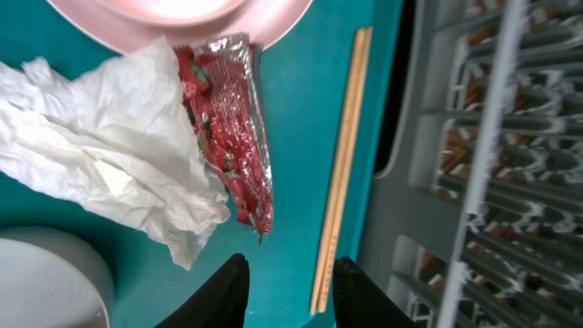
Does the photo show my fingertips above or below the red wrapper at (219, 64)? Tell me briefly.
In the photo, the fingertips are below the red wrapper at (219, 64).
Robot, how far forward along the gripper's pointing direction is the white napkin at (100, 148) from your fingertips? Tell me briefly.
8.9 cm from the fingertips.
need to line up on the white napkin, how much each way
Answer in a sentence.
Move 11.3 cm to the left and 0.4 cm up to align with the white napkin.
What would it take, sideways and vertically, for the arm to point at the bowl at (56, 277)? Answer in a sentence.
Jog 15.9 cm to the left and 8.3 cm down.
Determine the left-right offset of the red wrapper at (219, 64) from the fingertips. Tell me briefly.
4.1 cm to the left, approximately.
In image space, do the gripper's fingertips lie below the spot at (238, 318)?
No.
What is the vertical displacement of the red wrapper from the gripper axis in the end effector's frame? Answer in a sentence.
Offset is 5.0 cm up.
